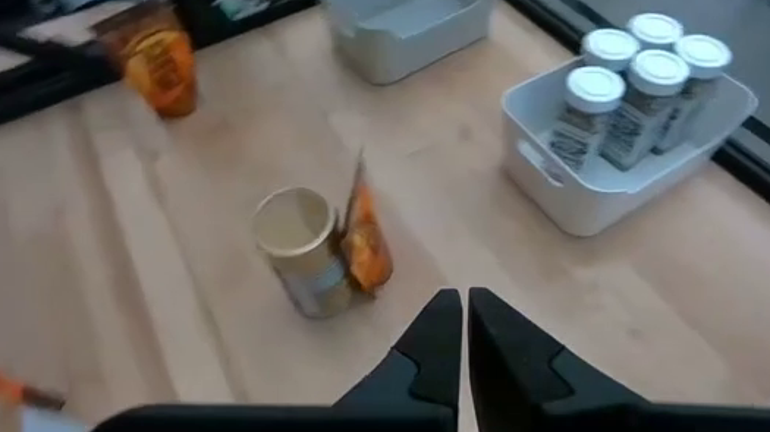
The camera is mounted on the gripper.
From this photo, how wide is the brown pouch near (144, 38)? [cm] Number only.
7.7
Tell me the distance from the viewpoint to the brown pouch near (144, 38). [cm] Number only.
47.1
